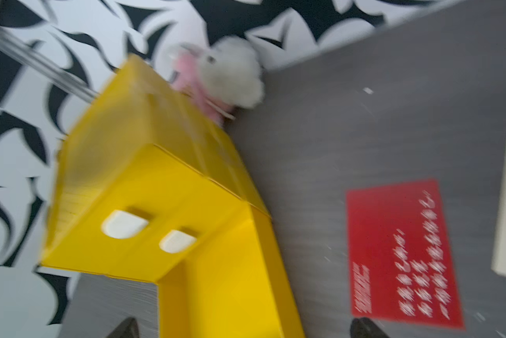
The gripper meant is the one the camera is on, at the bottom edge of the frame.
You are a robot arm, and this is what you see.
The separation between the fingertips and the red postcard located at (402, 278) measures 24 cm.
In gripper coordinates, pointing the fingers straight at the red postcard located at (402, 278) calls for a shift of 16 cm to the right and 12 cm down.
